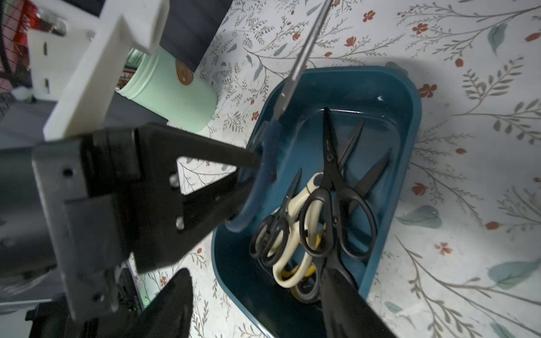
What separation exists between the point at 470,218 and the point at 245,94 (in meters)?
0.346

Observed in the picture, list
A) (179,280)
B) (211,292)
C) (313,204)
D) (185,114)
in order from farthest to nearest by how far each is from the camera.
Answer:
(185,114)
(211,292)
(313,204)
(179,280)

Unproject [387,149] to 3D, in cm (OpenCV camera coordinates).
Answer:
(12.6, -2.0, 24.1)

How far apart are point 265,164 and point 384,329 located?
9.0cm

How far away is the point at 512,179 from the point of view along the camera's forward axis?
0.186m

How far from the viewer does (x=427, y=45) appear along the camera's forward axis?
25.0cm

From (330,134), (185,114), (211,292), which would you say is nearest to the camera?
(330,134)

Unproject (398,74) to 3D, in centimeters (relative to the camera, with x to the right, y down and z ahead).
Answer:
(11.2, -7.8, 19.2)

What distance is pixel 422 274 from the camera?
7.85 inches

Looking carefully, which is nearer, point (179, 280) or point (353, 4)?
point (179, 280)

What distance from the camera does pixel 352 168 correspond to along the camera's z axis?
10.12 inches

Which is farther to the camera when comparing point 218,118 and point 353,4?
point 218,118

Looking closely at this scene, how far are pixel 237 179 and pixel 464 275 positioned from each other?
195mm

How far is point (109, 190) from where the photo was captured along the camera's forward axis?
8.8 cm

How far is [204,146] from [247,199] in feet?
0.135

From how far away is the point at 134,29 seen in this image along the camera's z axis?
3.70 inches

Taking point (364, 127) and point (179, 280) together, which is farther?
point (364, 127)

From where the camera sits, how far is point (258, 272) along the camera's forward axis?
269 millimetres

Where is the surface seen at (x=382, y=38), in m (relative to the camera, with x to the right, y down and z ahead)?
(0.146, -0.160, 0.283)

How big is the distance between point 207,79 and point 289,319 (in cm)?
46.8

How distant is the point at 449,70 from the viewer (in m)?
0.231

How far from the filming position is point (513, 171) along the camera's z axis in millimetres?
187

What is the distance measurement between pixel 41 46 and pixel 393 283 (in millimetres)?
285
